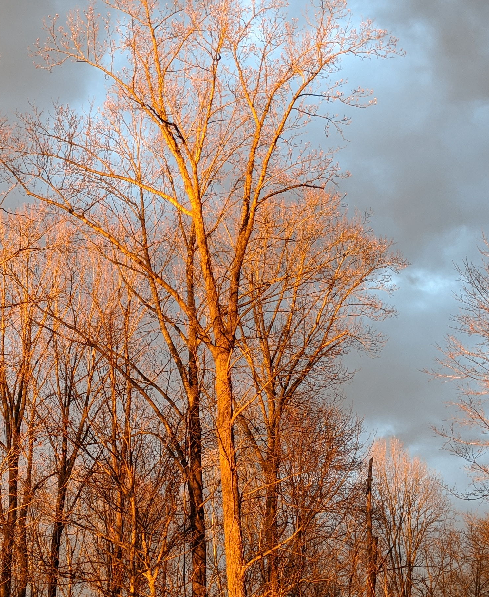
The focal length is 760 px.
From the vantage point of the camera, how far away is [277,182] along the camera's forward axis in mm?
13635

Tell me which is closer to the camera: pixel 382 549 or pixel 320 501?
pixel 320 501

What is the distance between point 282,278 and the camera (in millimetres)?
12411

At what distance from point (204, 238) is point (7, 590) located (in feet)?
27.1

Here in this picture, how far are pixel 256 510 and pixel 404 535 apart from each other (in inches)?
478

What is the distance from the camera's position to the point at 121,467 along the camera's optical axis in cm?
1294

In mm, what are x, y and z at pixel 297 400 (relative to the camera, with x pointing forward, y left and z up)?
(17294, -1208, -2320)

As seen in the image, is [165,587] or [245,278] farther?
[245,278]

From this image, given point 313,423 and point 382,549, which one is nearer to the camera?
point 313,423

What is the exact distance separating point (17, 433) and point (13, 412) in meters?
0.54

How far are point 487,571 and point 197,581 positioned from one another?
13.0 metres

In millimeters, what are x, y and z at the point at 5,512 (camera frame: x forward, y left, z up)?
(12053, 3888, -3479)

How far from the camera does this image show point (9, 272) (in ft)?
55.7

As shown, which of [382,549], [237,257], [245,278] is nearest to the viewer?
[237,257]

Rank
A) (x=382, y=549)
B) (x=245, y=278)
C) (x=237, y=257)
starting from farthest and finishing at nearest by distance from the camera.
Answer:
(x=382, y=549) → (x=245, y=278) → (x=237, y=257)

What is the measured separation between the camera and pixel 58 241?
16717 millimetres

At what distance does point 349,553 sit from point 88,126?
10.6m

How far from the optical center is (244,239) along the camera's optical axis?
41.6ft

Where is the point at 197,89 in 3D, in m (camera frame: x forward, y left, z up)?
(13.86, 0.85, 3.73)

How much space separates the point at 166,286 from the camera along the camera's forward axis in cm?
1273

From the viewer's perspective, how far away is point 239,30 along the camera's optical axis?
1345 cm

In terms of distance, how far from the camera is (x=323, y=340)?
55.6 ft

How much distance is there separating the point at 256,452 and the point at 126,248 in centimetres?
461
